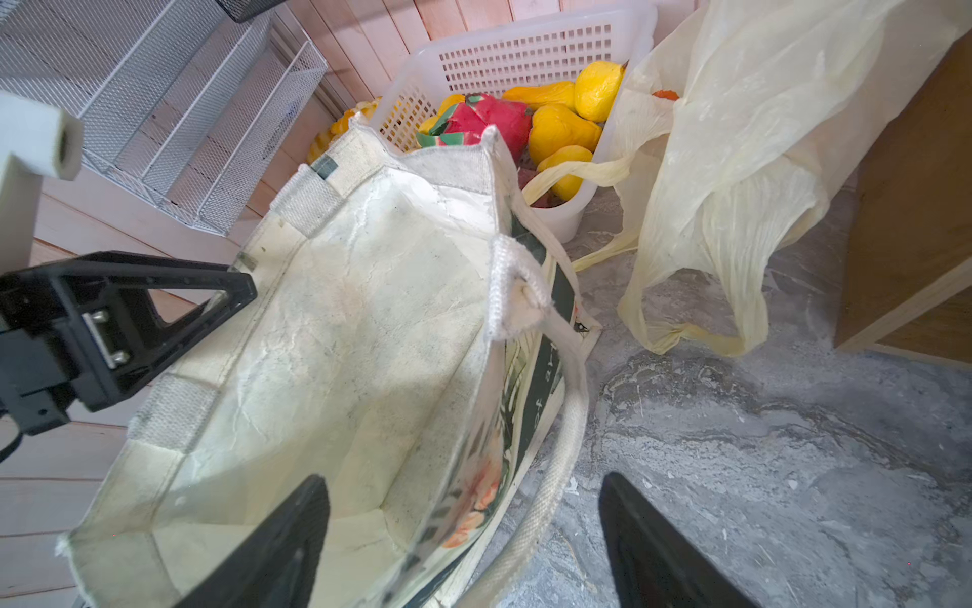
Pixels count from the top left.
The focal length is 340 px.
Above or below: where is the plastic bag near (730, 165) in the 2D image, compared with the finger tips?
Above.
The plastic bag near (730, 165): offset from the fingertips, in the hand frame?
Right 0.133 m, up 0.067 m, forward 0.111 m.
